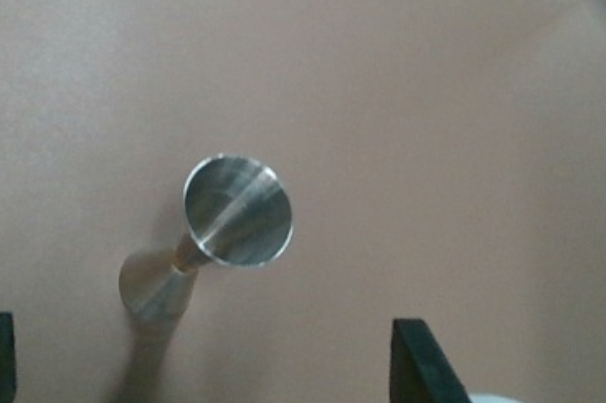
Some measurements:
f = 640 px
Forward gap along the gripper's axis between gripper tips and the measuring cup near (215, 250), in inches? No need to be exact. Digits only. 4
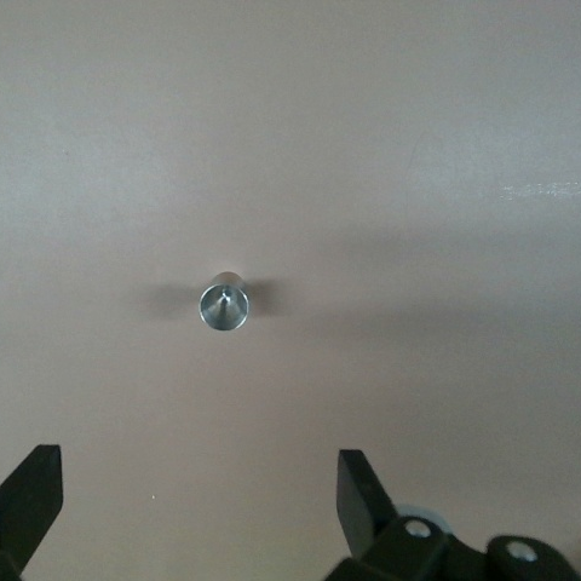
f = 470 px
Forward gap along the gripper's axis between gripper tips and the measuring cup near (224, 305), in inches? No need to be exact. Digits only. 12
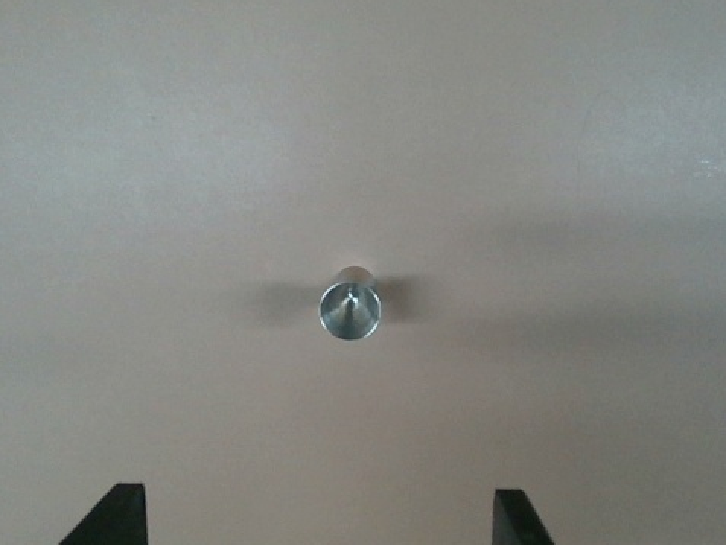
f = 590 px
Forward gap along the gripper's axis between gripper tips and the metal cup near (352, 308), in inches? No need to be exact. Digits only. 12
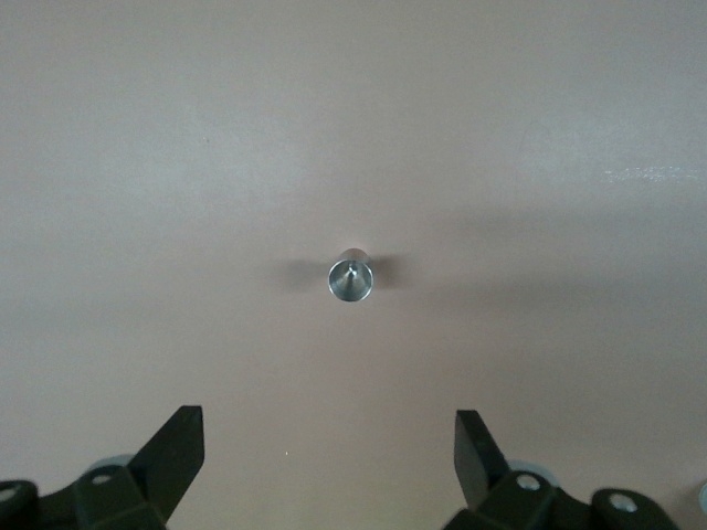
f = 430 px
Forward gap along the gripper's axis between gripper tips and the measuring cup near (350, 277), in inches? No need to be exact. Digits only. 12
